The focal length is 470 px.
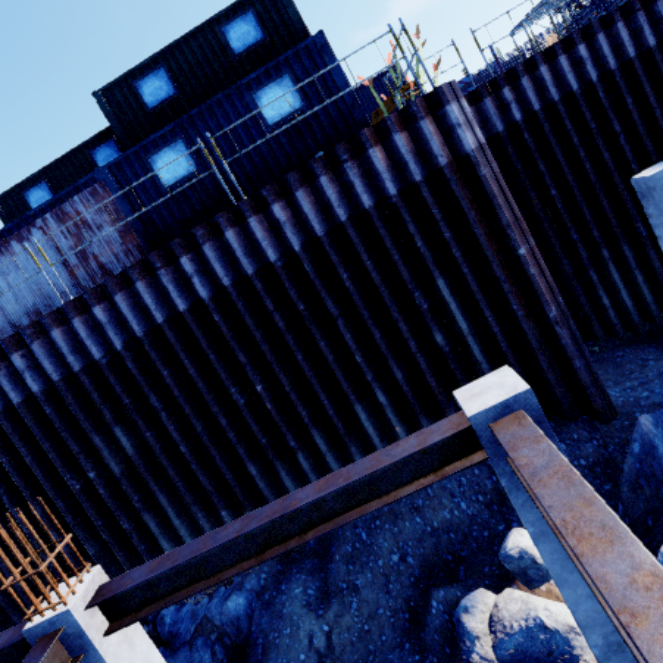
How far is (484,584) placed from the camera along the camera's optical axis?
7.81 metres

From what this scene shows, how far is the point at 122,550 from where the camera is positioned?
1033 centimetres

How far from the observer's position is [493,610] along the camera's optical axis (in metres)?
7.12

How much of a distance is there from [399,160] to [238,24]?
7.46 m

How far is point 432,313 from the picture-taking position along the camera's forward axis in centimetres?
886

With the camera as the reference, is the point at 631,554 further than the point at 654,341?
No

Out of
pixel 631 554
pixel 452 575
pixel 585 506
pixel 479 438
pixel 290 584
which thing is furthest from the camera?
pixel 290 584

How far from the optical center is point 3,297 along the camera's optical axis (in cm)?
1151

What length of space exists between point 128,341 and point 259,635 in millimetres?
5948

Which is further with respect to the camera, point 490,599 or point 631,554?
point 490,599

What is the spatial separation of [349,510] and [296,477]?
518cm

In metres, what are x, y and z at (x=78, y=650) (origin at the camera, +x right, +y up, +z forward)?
(-2.60, -3.23, 5.06)

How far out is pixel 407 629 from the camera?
26.7ft

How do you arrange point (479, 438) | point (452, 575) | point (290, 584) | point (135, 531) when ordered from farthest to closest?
1. point (135, 531)
2. point (290, 584)
3. point (452, 575)
4. point (479, 438)

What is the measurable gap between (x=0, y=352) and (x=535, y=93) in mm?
13581

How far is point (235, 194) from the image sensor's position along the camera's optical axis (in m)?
10.7

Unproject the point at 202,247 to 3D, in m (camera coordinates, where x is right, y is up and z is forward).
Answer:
(-2.42, 1.60, 8.61)

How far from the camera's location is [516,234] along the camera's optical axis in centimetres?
842

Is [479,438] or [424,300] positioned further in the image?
[424,300]

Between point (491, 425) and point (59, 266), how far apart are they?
10963 millimetres

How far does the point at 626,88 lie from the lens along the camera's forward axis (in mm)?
11334

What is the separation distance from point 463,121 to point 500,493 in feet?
22.2

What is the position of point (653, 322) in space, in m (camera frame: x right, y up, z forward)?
(8.60, 0.31, 12.85)
